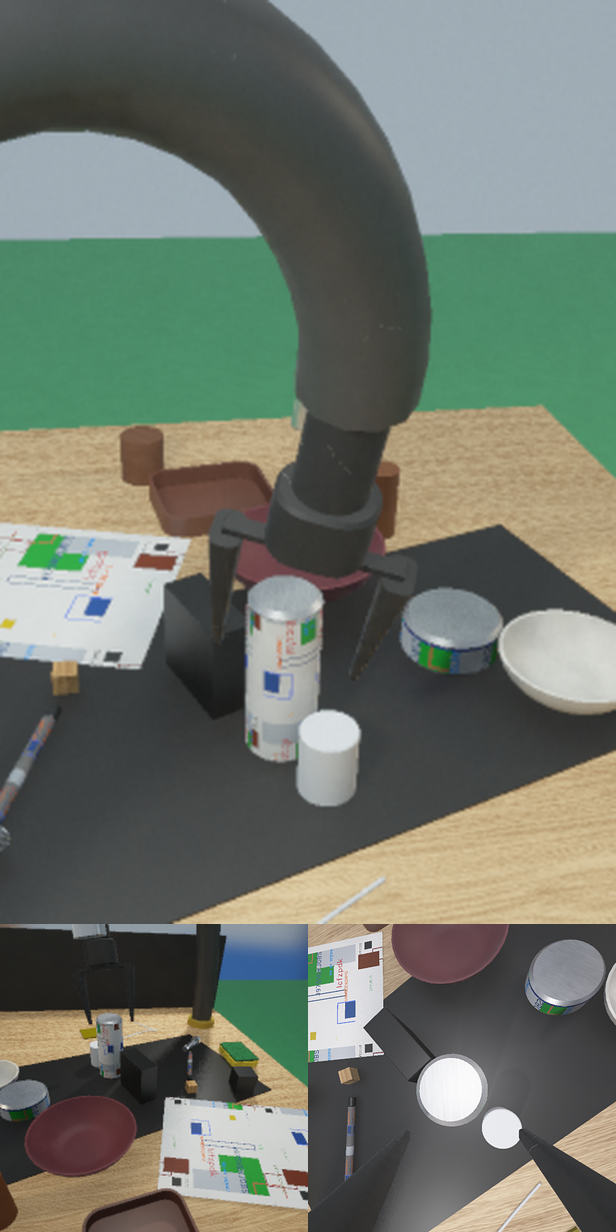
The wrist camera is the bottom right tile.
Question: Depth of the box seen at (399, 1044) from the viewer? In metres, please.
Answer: It's about 0.204 metres away.

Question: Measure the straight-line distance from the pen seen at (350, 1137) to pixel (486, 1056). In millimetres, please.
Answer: roughly 229 millimetres

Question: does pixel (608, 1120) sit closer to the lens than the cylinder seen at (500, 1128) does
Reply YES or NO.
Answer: NO

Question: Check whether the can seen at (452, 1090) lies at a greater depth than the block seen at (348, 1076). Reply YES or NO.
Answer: NO

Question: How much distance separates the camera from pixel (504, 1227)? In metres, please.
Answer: That's 0.245 metres.

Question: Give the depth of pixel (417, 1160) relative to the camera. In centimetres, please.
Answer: About 26.8 centimetres from the camera.

